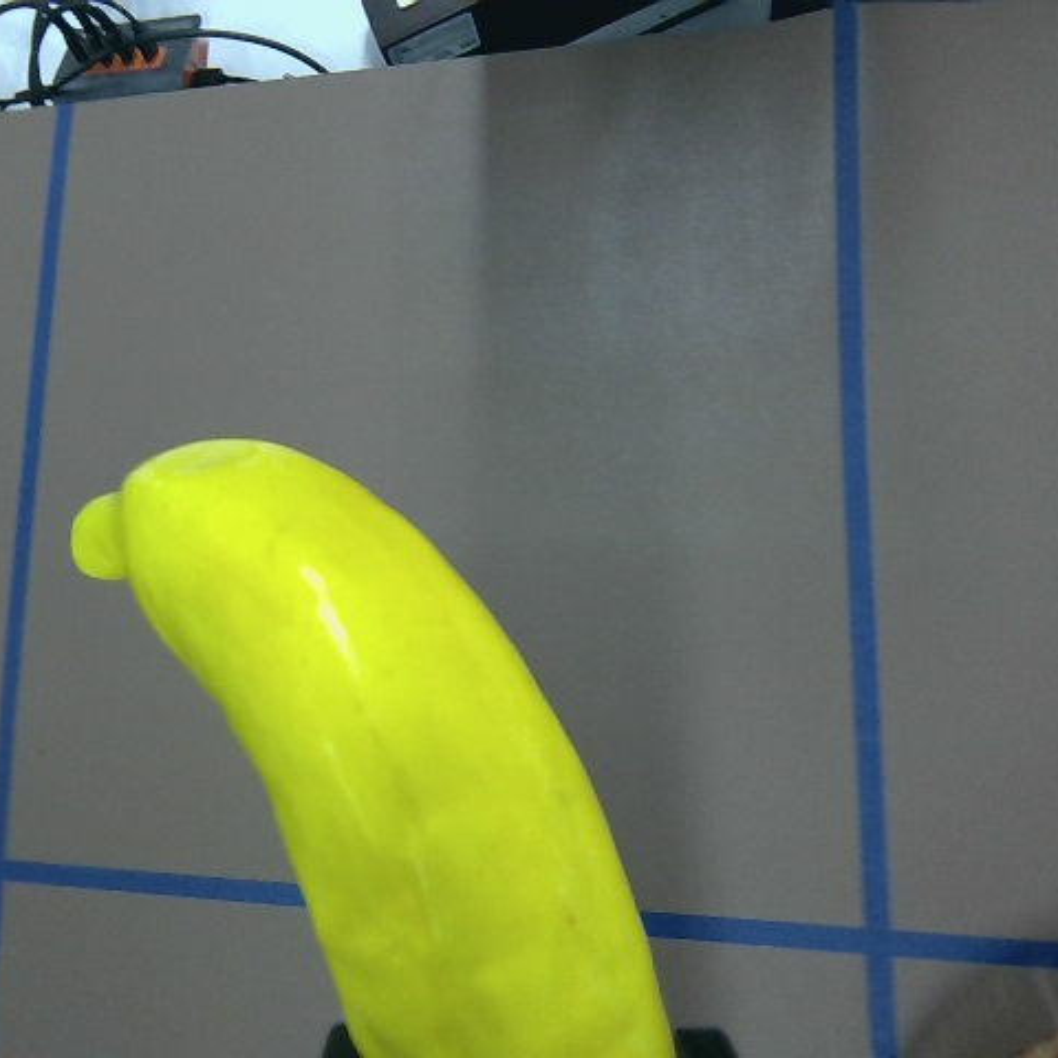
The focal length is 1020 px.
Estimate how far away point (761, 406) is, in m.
0.444
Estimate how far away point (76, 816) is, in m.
0.491
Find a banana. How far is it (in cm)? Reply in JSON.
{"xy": [441, 821], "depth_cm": 12.5}
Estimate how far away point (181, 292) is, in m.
0.521
